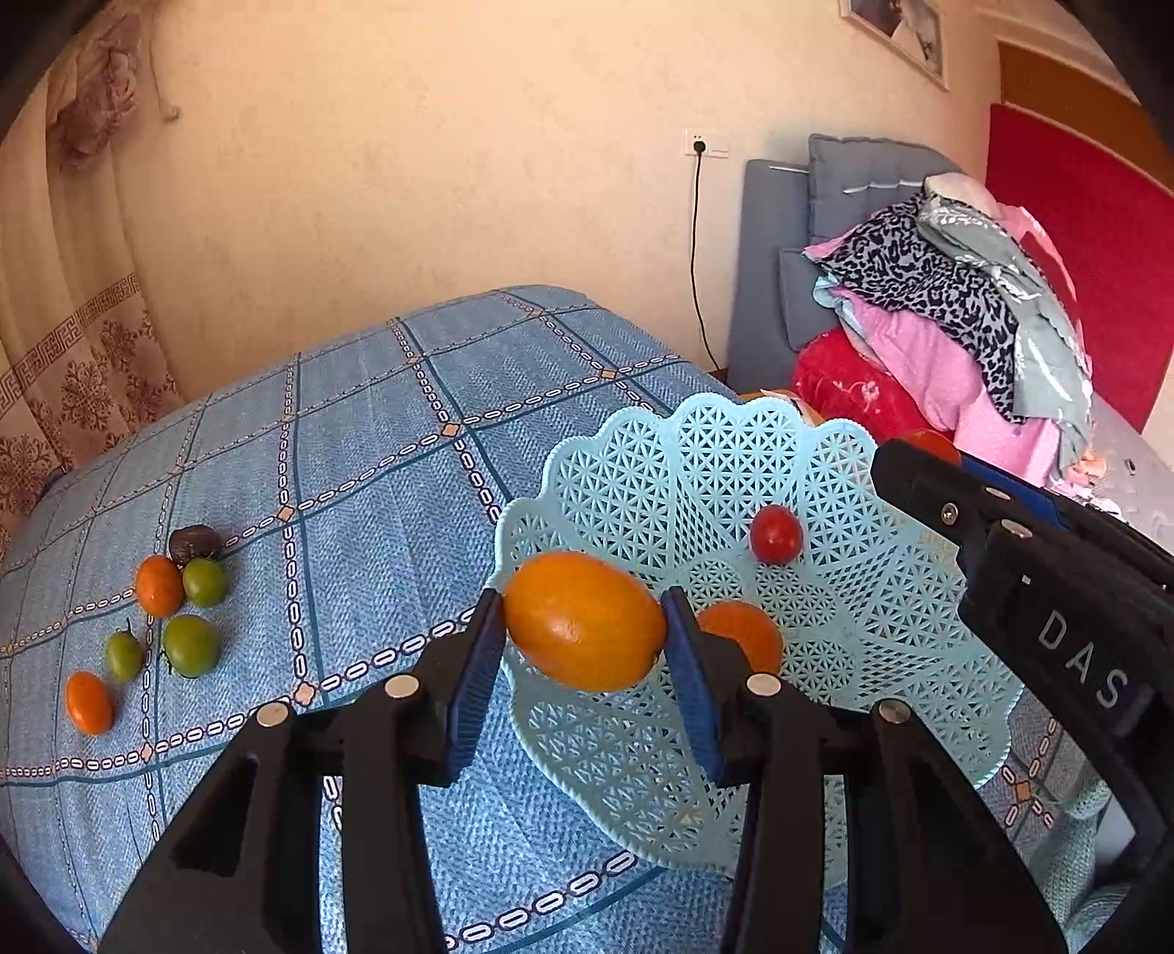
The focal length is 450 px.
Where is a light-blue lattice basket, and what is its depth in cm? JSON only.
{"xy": [734, 456], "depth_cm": 22.6}
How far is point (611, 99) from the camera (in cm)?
85.0
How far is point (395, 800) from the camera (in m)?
0.049
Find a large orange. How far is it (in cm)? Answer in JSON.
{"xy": [580, 617], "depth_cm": 10.3}
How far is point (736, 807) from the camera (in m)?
0.114
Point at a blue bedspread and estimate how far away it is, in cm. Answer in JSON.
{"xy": [367, 456], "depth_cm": 28.6}
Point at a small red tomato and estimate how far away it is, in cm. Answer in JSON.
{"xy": [776, 534], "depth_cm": 19.7}
